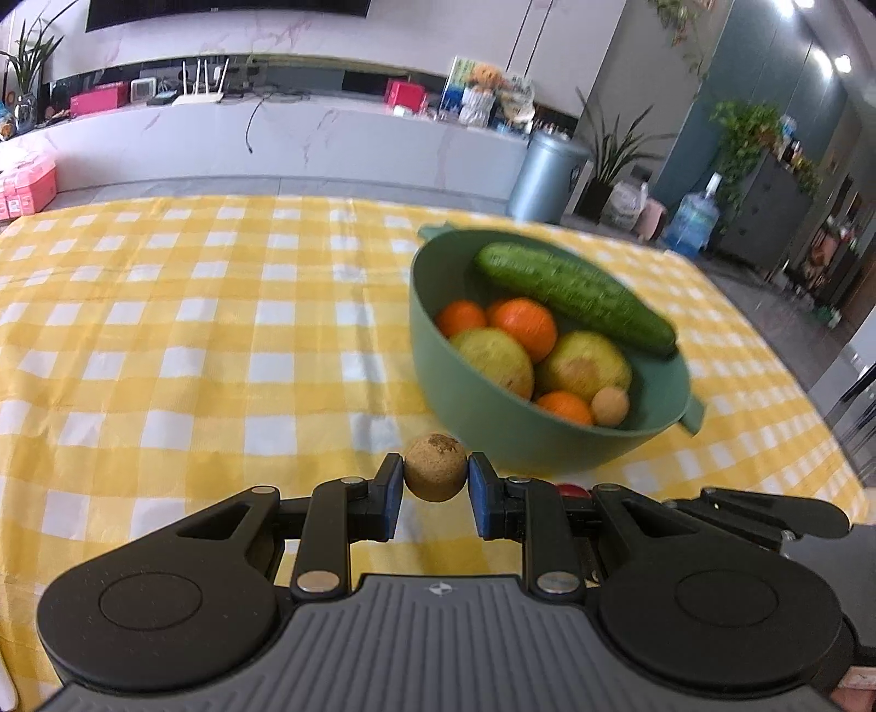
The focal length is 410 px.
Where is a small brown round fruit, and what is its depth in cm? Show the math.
Location: (436, 466)
Endpoints: (435, 432), (435, 502)
Size in the image = 502 - 432 = 70 px
Real size ~ 2.6 cm
Distance = focal length * real size / size in the image = 410 * 2.6 / 70 = 15.2 cm
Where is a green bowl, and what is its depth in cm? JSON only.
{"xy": [493, 433], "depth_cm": 20.6}
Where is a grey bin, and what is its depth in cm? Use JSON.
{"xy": [545, 176], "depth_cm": 148.3}
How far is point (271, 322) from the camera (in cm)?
28.1
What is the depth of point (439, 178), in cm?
159.7
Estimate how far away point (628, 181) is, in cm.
209.5
